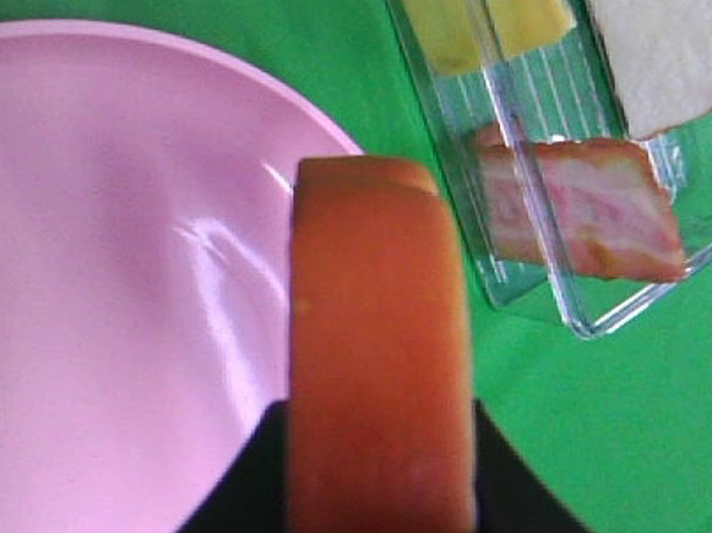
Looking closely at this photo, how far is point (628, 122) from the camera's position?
362mm

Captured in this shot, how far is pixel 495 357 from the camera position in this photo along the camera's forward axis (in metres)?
0.326

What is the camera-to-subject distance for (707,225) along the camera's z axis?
0.349 meters

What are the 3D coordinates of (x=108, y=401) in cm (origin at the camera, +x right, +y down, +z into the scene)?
(-6.7, 3.7, 24.0)

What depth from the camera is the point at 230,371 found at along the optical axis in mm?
260

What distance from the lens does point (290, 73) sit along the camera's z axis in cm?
28.1

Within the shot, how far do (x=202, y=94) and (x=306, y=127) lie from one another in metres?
0.031

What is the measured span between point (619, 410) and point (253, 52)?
0.688 ft

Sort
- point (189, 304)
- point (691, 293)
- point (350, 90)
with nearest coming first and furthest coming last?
point (189, 304)
point (350, 90)
point (691, 293)

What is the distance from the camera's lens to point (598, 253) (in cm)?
26.4

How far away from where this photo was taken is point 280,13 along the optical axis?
27.9cm

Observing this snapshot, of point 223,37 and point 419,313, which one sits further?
point 223,37

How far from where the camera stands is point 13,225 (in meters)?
0.228

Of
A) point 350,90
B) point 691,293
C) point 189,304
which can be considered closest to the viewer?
point 189,304

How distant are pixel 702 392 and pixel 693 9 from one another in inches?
6.70

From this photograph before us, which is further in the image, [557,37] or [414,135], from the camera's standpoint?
[414,135]

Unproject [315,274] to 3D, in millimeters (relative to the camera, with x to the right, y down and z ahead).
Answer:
(-4, 1, 86)

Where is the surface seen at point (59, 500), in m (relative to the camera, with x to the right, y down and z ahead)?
(-0.078, 0.061, 0.234)

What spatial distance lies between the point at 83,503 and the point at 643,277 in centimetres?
16.5

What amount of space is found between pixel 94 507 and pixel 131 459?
0.015 m

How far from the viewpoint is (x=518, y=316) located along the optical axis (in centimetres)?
32.1

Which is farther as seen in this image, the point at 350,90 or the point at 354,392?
the point at 350,90
